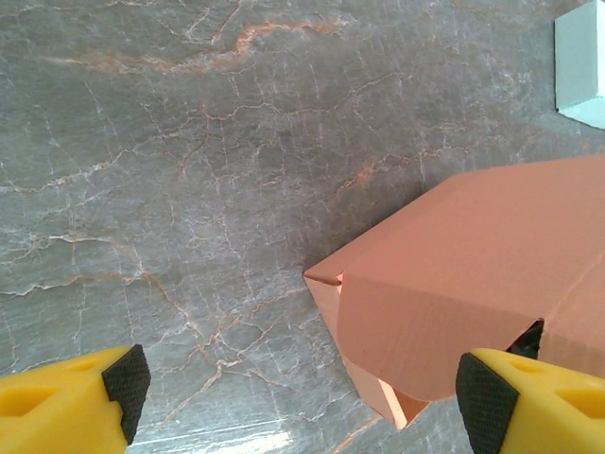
- How far ahead along the tool axis is the paper box @ [496, 251] from the TCP? Report lengths in mm.
- about 68mm
- What lateral correction lines the TCP up with the paper box @ [496, 251]? Report lengths in mm.
- 81mm right
